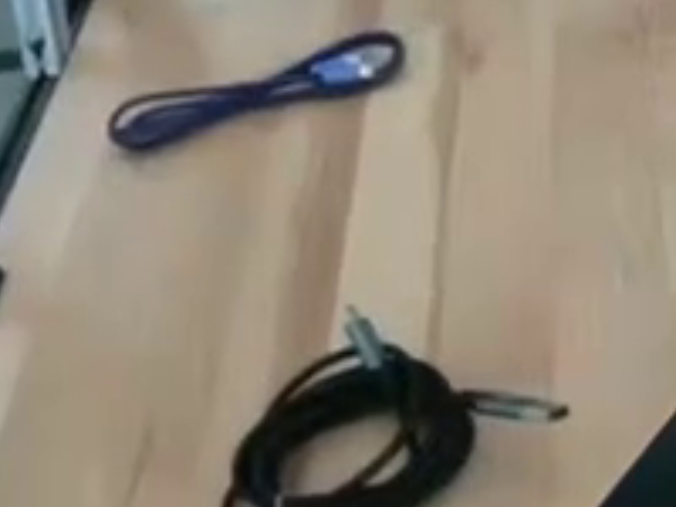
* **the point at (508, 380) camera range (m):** 0.414
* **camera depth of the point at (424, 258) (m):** 0.469
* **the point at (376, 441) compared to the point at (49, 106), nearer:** point at (376, 441)
